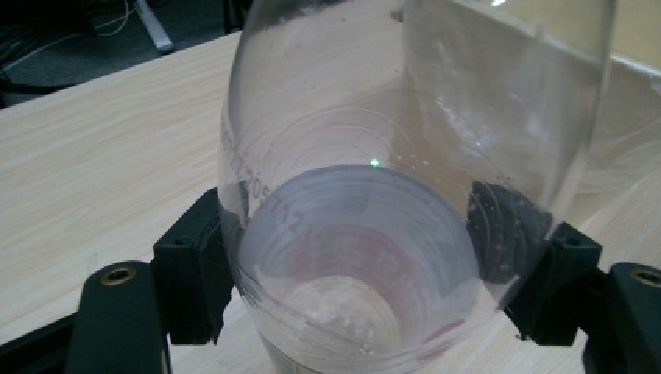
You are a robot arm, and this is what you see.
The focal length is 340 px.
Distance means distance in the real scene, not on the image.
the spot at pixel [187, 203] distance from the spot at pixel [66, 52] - 173.0 centimeters
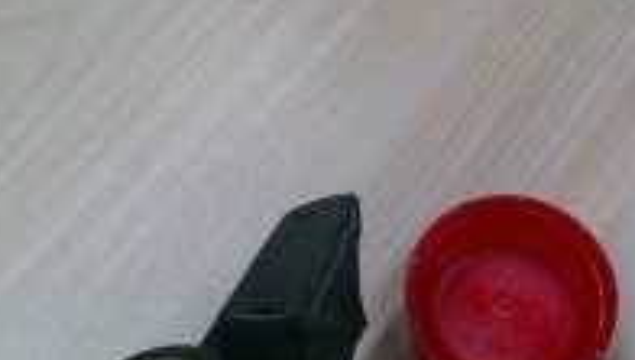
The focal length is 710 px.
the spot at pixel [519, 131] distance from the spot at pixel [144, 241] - 7.1 centimeters
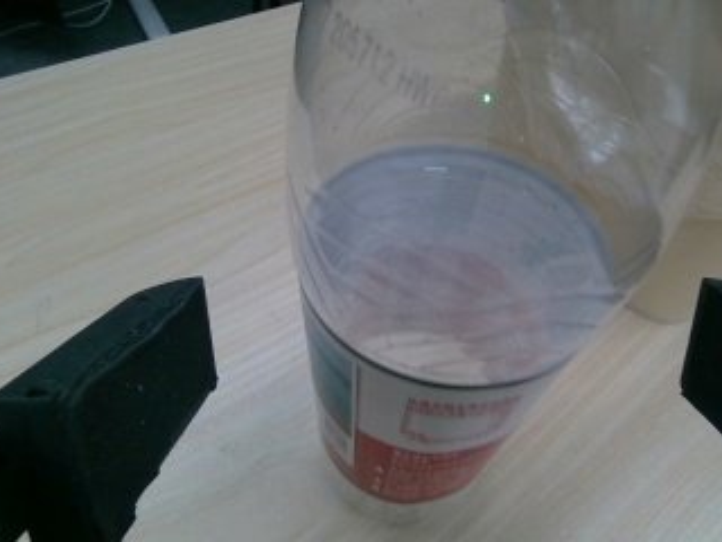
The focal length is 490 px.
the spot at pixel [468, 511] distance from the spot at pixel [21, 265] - 24.3 centimeters
